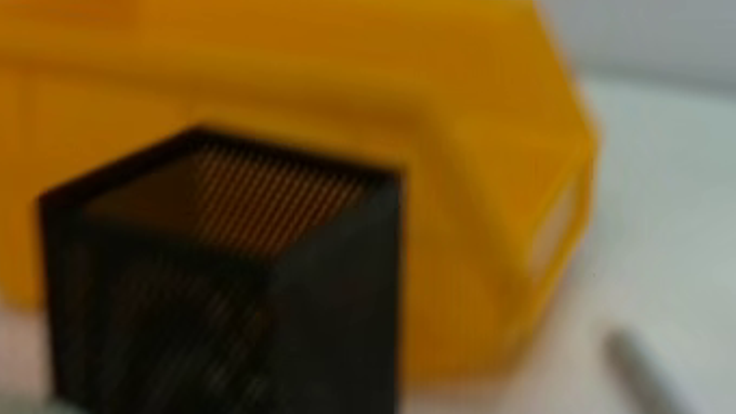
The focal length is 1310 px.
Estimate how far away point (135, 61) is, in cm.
44.3
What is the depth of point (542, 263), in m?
0.471
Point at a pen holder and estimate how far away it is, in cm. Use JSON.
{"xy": [230, 386], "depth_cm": 32.9}
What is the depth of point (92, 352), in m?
0.344
